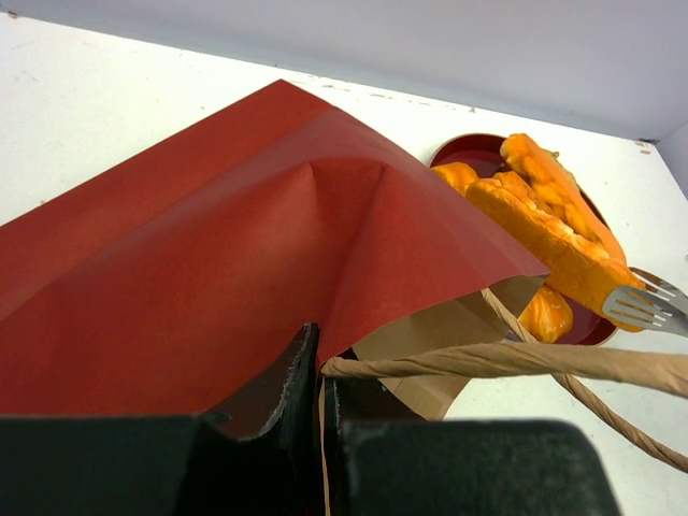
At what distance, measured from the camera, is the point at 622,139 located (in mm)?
763

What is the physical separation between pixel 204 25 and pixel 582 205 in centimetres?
50.0

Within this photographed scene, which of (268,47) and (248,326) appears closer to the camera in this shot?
(248,326)

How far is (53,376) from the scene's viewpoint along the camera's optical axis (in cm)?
22.3

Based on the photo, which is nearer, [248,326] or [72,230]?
[248,326]

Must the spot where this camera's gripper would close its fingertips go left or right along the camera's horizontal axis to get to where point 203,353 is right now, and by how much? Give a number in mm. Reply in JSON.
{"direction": "left", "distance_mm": 64}

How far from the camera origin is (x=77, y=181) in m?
0.36

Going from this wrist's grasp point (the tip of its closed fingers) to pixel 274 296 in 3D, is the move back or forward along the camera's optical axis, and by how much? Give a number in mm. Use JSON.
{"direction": "forward", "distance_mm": 61}

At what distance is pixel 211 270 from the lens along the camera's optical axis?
0.22 m

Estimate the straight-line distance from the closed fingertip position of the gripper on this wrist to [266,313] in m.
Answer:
0.07

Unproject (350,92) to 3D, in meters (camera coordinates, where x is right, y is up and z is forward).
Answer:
(0.000, 0.218, 0.539)

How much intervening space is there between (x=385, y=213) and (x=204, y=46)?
0.45 metres

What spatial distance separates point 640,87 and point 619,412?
1.786 feet

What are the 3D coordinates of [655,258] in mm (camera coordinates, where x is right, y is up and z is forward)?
(458, 5, 624)

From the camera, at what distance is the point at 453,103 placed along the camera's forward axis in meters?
0.61

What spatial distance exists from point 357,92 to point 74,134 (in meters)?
0.33

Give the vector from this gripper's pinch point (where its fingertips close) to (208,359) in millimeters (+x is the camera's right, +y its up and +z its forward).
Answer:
(-61, -23, 55)

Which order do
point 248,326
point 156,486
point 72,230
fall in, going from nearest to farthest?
point 156,486
point 248,326
point 72,230

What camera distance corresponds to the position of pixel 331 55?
0.55 metres

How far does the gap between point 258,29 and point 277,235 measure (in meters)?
0.39

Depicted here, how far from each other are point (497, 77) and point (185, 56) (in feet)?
1.44

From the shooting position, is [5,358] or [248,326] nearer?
[248,326]

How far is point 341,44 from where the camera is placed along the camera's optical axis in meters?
0.53

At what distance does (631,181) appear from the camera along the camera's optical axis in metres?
0.70

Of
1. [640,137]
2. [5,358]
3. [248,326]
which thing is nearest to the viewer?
[248,326]

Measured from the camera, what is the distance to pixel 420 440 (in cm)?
3.2

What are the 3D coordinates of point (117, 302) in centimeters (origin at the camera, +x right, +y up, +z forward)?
(-13.0, -2.3, 23.2)
